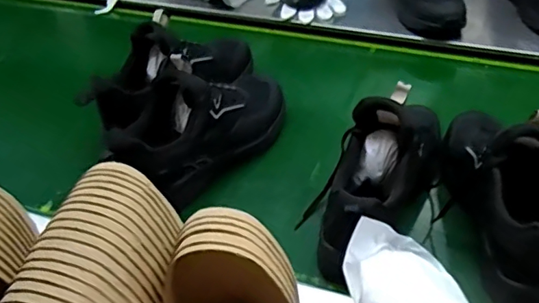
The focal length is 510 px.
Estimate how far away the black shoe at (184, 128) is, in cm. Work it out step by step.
Edge pixels: (274, 80), (168, 200)
True size parallel to the image plane ~ 21.5 cm
Size in pixels = sqrt((274 - 168)**2 + (200 - 80)**2) = 160 px
Depth = focal length * true size / size in pixels = 510 * 21.5 / 160 = 68.5 cm
